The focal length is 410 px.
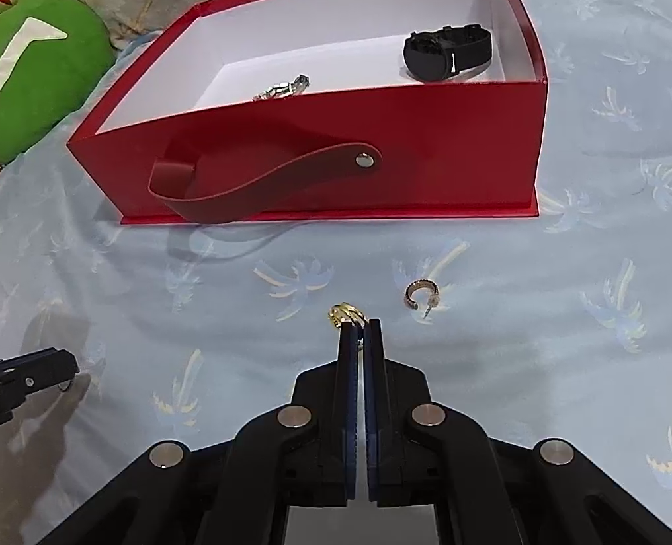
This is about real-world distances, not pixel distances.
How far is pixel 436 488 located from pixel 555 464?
23 millimetres

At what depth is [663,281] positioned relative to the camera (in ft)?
0.569

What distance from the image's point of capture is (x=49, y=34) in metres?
0.484

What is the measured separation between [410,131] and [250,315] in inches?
5.36

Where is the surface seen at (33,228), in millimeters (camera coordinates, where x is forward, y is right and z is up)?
(373, -348, 40)

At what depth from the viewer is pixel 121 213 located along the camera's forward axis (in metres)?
0.317

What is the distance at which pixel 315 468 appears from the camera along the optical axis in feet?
0.237

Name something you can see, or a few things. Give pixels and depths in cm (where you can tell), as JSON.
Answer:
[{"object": "gold earring", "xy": [346, 314]}, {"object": "black watch", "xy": [444, 52], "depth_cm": 27.7}, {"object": "red box", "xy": [425, 147], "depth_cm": 20.0}, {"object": "green cushion", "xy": [22, 74]}]

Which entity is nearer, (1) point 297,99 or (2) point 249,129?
(1) point 297,99

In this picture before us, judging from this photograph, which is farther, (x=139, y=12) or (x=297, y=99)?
(x=139, y=12)

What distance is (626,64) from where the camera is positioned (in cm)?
27.3

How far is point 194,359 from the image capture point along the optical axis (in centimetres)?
22.9

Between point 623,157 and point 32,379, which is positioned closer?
point 32,379

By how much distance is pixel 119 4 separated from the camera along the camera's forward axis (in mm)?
514

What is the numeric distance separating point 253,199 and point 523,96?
150 millimetres

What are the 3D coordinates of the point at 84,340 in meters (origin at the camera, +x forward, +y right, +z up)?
(0.260, -0.186, -0.054)

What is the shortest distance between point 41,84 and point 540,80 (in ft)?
2.387

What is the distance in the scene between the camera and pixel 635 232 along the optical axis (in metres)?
0.194
